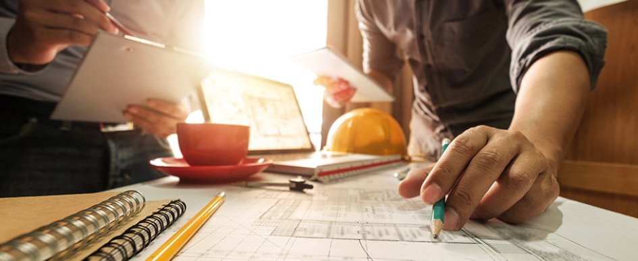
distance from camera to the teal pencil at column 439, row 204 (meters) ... 0.319
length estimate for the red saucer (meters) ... 0.172
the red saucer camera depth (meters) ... 0.454
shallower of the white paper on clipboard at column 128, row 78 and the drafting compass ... drafting compass
